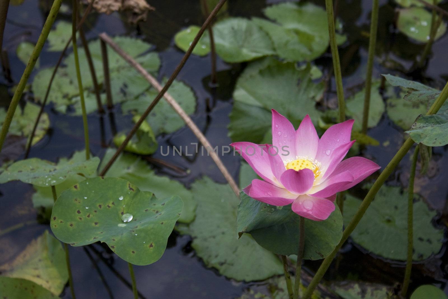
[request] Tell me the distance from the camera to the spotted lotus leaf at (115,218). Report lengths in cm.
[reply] The depth is 72.1 cm.
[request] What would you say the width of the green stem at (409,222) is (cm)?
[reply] About 0.6 cm across.
